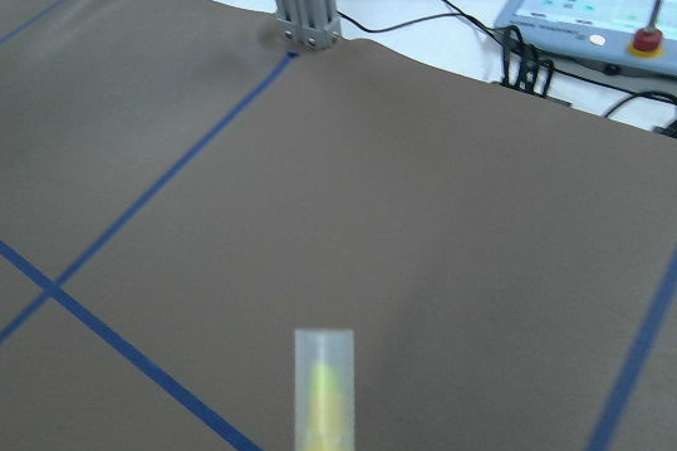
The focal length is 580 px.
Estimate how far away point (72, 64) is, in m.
0.72
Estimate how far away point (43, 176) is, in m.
0.59
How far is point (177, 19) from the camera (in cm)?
74.2
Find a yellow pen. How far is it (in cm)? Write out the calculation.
Location: (323, 351)
Edges: (295, 421), (353, 421)
Span in the image = 353 - 295 = 58 px
Physical span ~ 1.5 cm
Depth = focal length * physical span / span in the image = 580 * 1.5 / 58 = 15.0 cm
